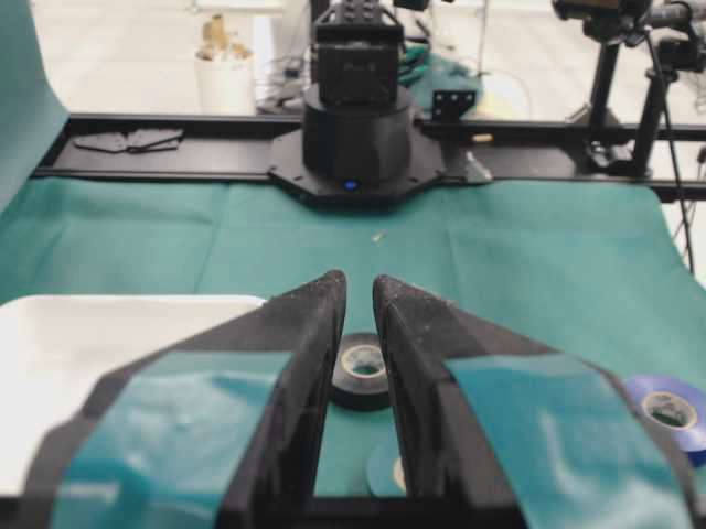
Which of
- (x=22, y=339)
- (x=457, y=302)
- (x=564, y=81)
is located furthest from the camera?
(x=564, y=81)

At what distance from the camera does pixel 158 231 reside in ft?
2.395

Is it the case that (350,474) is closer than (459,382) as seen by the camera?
No

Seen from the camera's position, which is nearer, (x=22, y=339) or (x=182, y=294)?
(x=22, y=339)

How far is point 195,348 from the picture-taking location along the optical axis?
0.108 metres

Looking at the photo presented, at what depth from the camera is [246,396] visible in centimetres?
9.2

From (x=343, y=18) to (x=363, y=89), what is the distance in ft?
0.250

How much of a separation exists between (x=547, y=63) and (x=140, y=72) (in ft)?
5.924

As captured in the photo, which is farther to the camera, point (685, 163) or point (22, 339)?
point (685, 163)

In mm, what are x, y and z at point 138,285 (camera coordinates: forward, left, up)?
(647, 188, -24)

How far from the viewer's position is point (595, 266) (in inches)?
26.86

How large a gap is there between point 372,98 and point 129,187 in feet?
0.977

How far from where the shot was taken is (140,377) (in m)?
0.092

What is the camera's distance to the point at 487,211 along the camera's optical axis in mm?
773

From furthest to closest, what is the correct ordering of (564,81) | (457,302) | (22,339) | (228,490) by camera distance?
(564,81) > (457,302) > (22,339) > (228,490)

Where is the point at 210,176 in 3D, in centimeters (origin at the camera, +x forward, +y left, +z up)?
(82.9, 15.6, 9.8)

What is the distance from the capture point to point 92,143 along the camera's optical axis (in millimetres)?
910

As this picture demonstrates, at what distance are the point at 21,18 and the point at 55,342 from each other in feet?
1.332

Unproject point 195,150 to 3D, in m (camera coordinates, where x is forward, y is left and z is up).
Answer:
(0.899, 0.188, 0.140)

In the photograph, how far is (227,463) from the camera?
8.8cm

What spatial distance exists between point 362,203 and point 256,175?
143 mm

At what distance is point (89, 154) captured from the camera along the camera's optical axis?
0.886 metres

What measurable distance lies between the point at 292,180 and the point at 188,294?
213 mm
